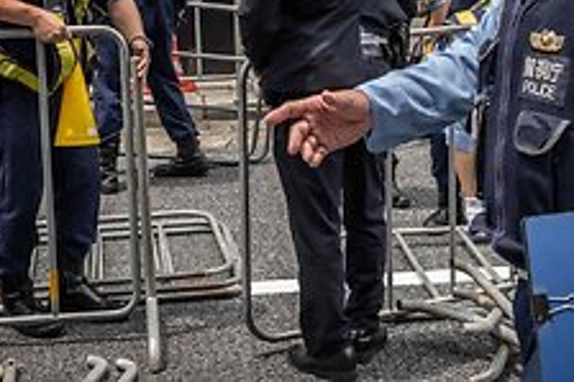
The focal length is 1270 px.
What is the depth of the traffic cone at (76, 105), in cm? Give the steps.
Edges: (77, 63), (77, 147)
Physical span ≈ 31.9 cm
Apparent span = 147 - 63 = 84 px
Distance from the camera = focal length × physical span / apparent span = 1270 × 31.9 / 84 = 482.3 cm
